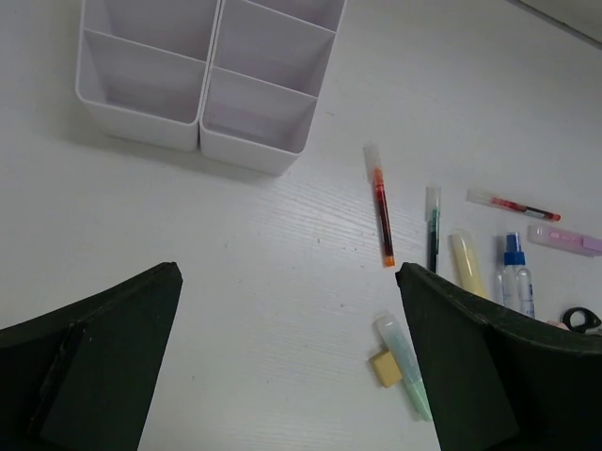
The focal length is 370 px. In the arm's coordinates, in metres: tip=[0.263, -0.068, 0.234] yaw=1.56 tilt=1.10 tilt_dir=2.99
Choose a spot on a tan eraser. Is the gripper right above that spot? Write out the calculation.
Tan eraser: pixel (383, 365)
Spot straight below the gripper: (234, 288)
Error right in the picture ≈ 0.156 m
Error up in the picture ≈ -0.080 m
Picture right, in the arm's axes = (cos(yaw), sin(yaw)) = (cos(1.56), sin(1.56)) = (0.011, 1.000)
Picture up, in the arm's axes = (-sin(yaw), cos(yaw)) = (-1.000, 0.011)
Move = error right × picture right + error up × picture up = 0.156 × (0.011, 1.000) + (-0.080) × (-1.000, 0.011) = (0.082, 0.155) m
Target = tip + move = (0.263, -0.068) + (0.082, 0.155) = (0.345, 0.087) m
Distance to move = √(0.082² + 0.155²) = 0.175 m
Lined up (within 0.02 m)? 0.175 ≥ 0.02, so no
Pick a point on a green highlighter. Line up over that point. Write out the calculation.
Green highlighter: pixel (404, 365)
Spot straight below the gripper: (234, 288)
Error right in the picture ≈ 0.180 m
Error up in the picture ≈ -0.081 m
Picture right, in the arm's axes = (cos(yaw), sin(yaw)) = (cos(1.56), sin(1.56)) = (0.011, 1.000)
Picture up, in the arm's axes = (-sin(yaw), cos(yaw)) = (-1.000, 0.011)
Move = error right × picture right + error up × picture up = 0.180 × (0.011, 1.000) + (-0.081) × (-1.000, 0.011) = (0.083, 0.179) m
Target = tip + move = (0.263, -0.068) + (0.083, 0.179) = (0.346, 0.111) m
Distance to move = √(0.083² + 0.179²) = 0.197 m
Lined up already (within 0.02 m)? 0.197 ≥ 0.02, so no
